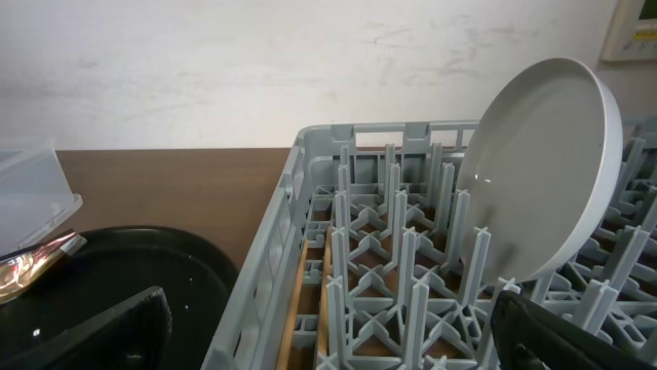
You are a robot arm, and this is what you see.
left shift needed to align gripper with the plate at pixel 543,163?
Nope
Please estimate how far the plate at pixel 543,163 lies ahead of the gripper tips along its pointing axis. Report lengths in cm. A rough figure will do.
About 18 centimeters
